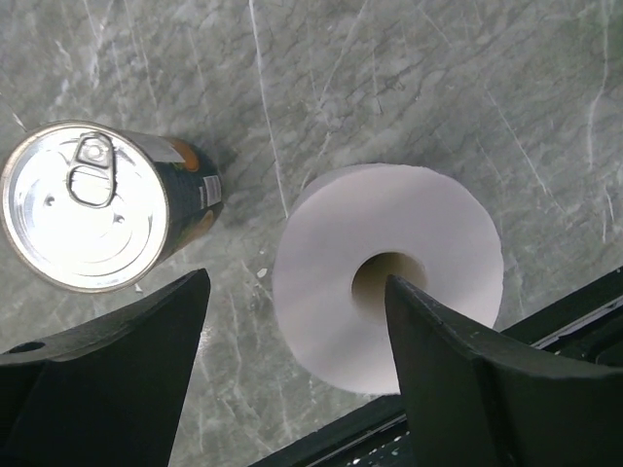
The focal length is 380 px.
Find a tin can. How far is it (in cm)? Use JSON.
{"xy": [102, 201], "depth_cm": 16.2}
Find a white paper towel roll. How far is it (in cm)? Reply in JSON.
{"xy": [366, 223], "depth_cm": 16.9}
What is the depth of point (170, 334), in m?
0.111
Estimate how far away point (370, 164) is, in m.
0.188
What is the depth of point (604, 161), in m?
0.265
